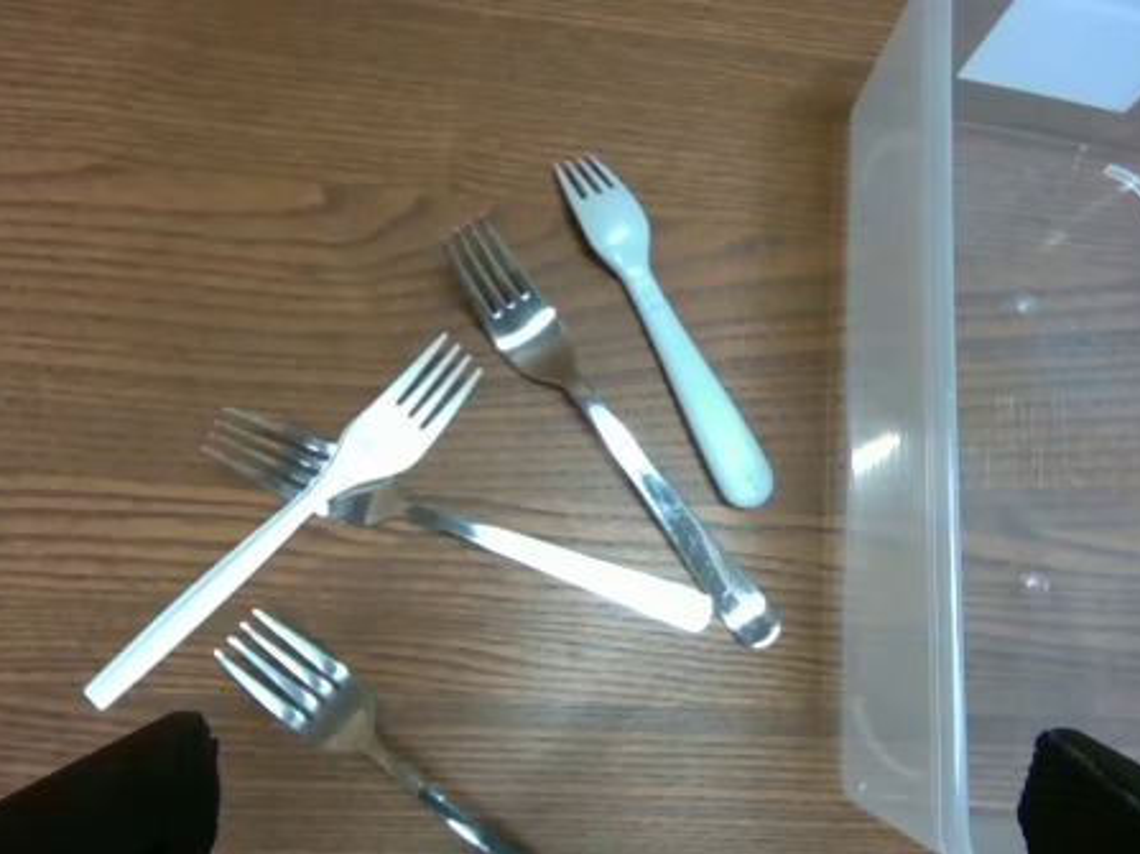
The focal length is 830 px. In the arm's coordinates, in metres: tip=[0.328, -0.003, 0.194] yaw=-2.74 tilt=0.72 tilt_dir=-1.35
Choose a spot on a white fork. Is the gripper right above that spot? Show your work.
White fork: pixel (603, 202)
Going straight down, the gripper lands at: (532, 697)
Error right in the picture ≈ 0.021 m
Error up in the picture ≈ 0.189 m
Picture right, in the arm's axes = (cos(yaw), sin(yaw)) = (cos(-2.74), sin(-2.74)) = (-0.920, -0.391)
Picture up, in the arm's axes = (-sin(yaw), cos(yaw)) = (0.391, -0.920)
Move = error right × picture right + error up × picture up = 0.021 × (-0.920, -0.391) + 0.189 × (0.391, -0.920) = (0.055, -0.182) m
New position = tip + move = (0.328, -0.003) + (0.055, -0.182) = (0.383, -0.185) m
Length of the move = √(0.055² + (-0.182)²) = 0.190 m
Lined up (within 0.02 m)? 0.190 ≥ 0.02, so no
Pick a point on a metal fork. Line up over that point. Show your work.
Metal fork: pixel (516, 314)
Going straight down, the gripper lands at: (532, 697)
Error right in the picture ≈ -0.011 m
Error up in the picture ≈ 0.140 m
Picture right, in the arm's axes = (cos(yaw), sin(yaw)) = (cos(-2.74), sin(-2.74)) = (-0.920, -0.391)
Picture up, in the arm's axes = (-sin(yaw), cos(yaw)) = (0.391, -0.920)
Move = error right × picture right + error up × picture up = -0.011 × (-0.920, -0.391) + 0.140 × (0.391, -0.920) = (0.065, -0.124) m
New position = tip + move = (0.328, -0.003) + (0.065, -0.124) = (0.393, -0.127) m
Length of the move = √(0.065² + (-0.124)²) = 0.140 m
Lined up to begin with (within 0.02 m)? 0.140 ≥ 0.02, so no
